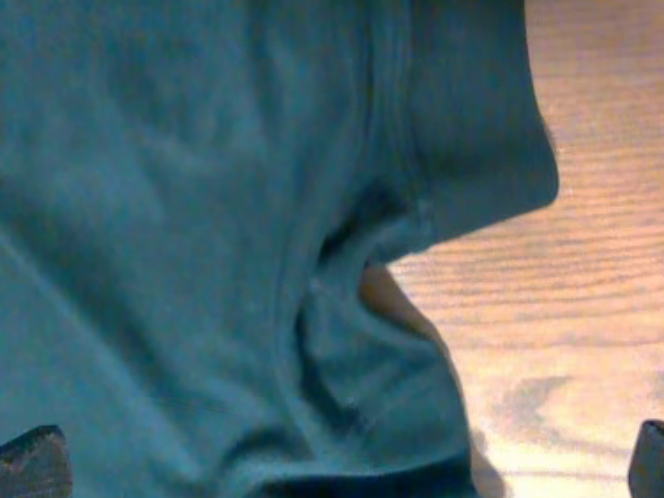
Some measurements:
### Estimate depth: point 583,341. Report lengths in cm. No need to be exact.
28cm

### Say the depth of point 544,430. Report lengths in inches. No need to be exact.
11in

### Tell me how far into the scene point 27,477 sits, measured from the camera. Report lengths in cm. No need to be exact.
9cm

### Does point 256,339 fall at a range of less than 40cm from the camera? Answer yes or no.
Yes

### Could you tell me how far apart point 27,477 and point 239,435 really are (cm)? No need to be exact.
20cm

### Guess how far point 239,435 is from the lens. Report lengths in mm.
280mm

